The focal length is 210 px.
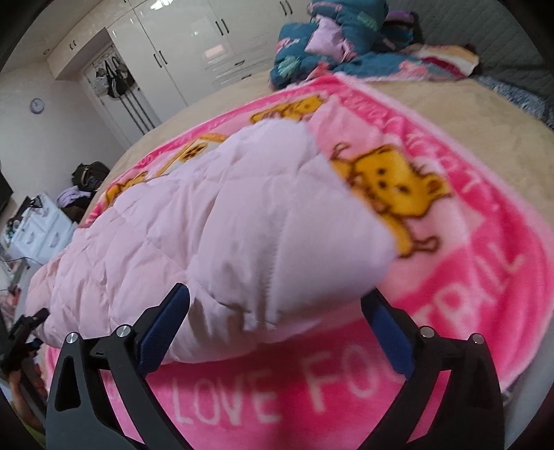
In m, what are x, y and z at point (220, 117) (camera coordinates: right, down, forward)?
(-0.199, -0.396, 0.678)

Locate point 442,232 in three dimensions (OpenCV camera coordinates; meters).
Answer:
(0.155, 0.005, 0.152)

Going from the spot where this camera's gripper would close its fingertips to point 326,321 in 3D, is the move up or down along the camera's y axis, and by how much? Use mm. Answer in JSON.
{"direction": "down", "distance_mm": 42}

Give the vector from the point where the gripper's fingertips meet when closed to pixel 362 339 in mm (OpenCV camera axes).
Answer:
(67, 52, 12)

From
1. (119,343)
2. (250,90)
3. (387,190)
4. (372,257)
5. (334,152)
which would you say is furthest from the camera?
(250,90)

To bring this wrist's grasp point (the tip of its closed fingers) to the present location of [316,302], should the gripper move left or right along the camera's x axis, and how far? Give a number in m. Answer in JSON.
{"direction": "right", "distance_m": 0.019}

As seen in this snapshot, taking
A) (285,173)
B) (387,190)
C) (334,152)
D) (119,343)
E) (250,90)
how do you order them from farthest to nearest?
(250,90) → (334,152) → (387,190) → (285,173) → (119,343)

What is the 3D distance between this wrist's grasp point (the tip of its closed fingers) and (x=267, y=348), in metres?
0.078

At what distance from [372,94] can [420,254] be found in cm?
47.3

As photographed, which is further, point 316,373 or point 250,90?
point 250,90

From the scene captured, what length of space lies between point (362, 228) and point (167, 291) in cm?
12.7

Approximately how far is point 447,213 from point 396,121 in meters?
0.247

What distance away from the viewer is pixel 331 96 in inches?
18.07

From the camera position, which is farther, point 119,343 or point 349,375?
point 349,375

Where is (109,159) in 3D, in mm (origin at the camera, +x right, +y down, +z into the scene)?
(-2431, -1000, 2288)

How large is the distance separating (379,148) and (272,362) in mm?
311

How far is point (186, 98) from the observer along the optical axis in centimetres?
207.6

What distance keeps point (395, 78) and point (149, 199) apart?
30.63 inches

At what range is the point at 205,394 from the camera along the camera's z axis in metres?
0.149

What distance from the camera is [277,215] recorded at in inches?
4.26

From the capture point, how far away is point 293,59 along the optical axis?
655 mm

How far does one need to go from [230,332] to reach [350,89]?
2.129ft

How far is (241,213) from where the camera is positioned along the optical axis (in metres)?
0.120

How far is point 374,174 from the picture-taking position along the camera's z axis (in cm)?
24.8

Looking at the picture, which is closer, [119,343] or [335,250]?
[119,343]

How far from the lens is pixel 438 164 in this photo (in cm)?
20.9

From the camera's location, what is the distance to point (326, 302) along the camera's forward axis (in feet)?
0.315
